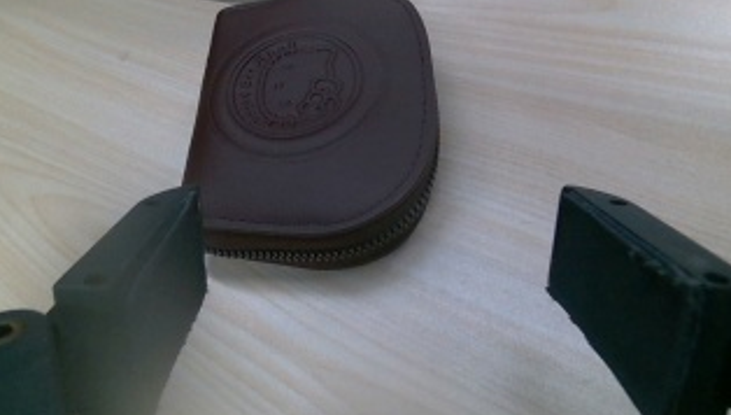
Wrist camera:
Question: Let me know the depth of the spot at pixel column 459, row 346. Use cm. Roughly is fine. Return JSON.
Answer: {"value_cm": 15}

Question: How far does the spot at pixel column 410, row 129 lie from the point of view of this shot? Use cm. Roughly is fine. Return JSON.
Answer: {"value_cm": 16}

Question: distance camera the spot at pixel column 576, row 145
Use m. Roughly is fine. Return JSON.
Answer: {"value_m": 0.17}

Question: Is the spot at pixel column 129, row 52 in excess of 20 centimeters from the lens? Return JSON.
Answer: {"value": true}

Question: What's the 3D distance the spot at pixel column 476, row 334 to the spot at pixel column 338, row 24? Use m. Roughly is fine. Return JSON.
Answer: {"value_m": 0.12}

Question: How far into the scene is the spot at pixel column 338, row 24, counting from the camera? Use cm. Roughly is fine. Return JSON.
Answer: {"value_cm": 18}

